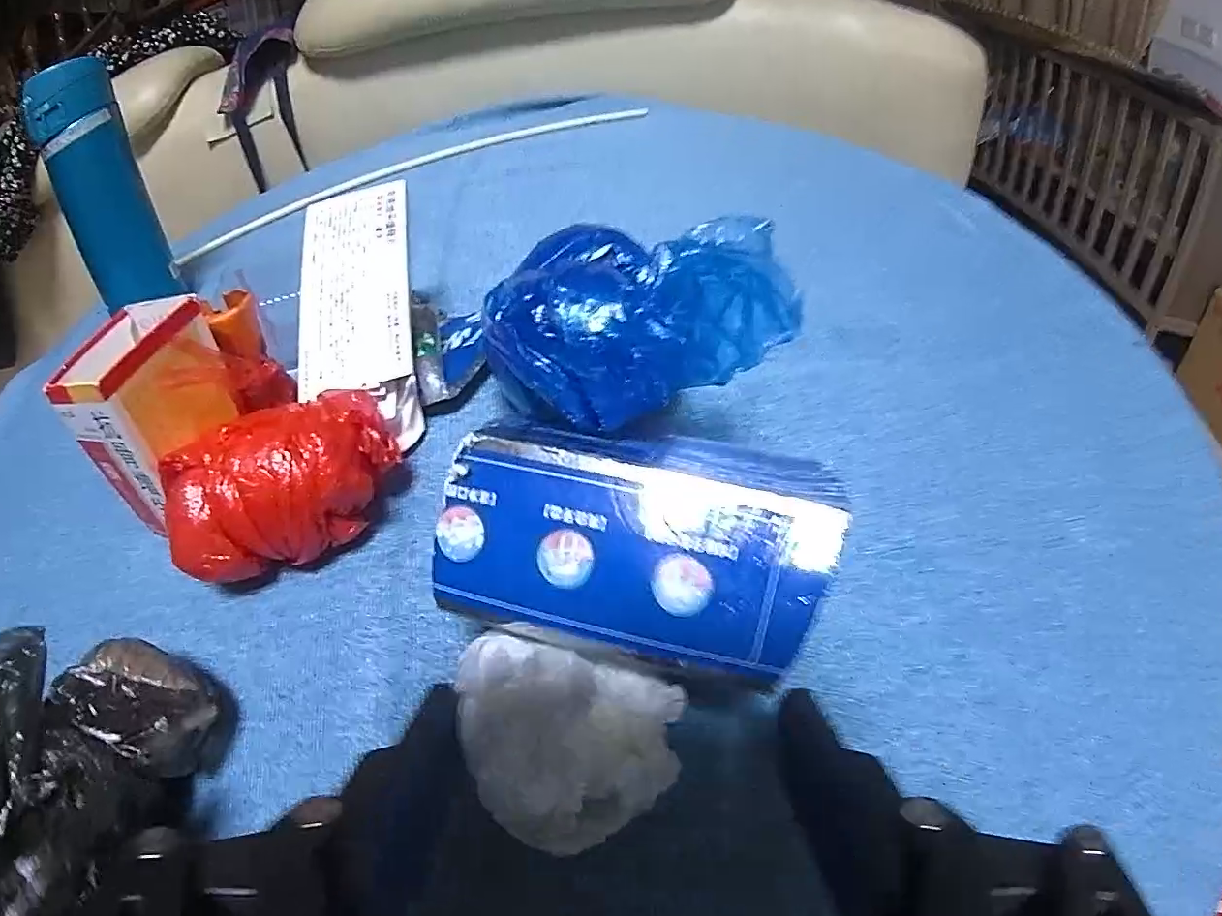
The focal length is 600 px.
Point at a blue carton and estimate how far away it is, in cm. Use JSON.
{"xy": [632, 551], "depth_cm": 11.6}
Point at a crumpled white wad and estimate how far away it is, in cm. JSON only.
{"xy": [567, 754], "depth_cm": 12.4}
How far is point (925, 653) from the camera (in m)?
0.144
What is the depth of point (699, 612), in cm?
11.5
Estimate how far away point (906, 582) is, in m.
0.158
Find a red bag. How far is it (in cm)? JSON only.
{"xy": [275, 482], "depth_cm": 14.0}
